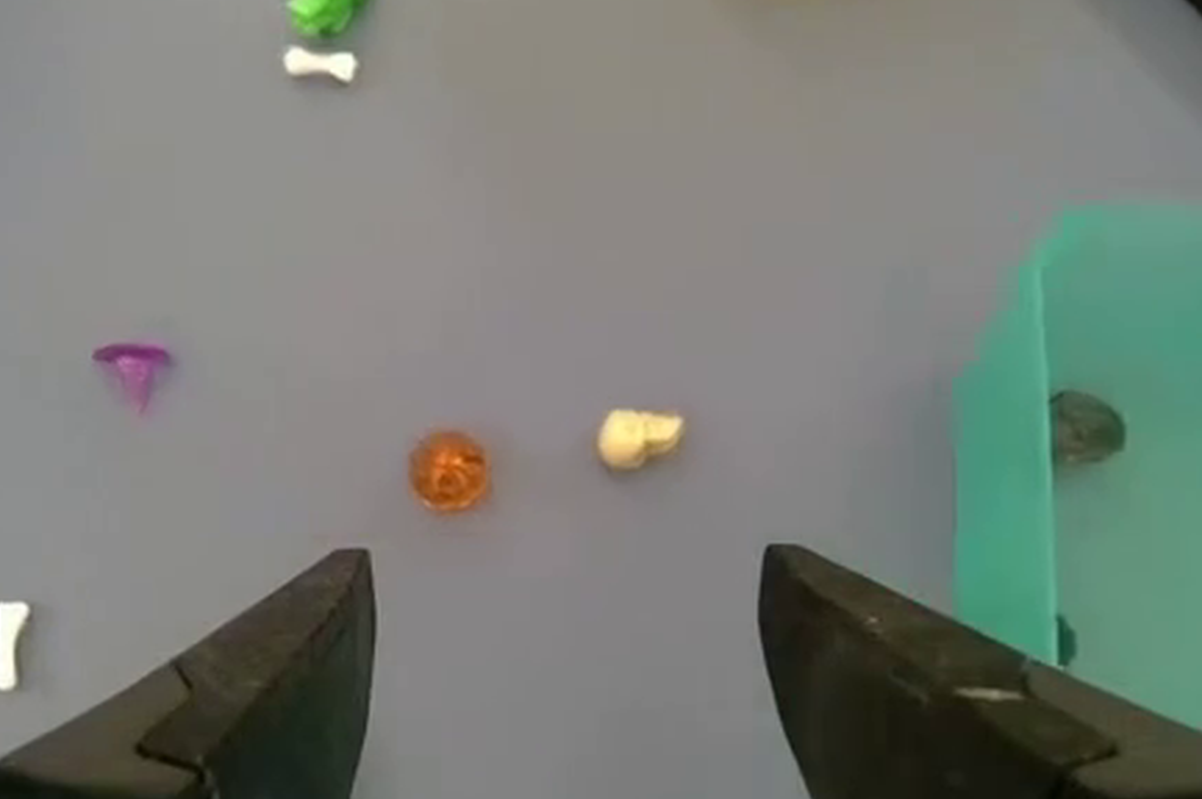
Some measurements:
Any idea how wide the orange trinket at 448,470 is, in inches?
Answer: 0.9 in.
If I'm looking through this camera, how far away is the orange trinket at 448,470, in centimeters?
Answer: 25.9 cm.
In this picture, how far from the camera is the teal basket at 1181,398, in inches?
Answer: 9.8 in.
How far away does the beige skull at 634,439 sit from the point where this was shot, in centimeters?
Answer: 25.3 cm.
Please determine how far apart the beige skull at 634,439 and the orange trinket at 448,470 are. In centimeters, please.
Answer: 5.3 cm.
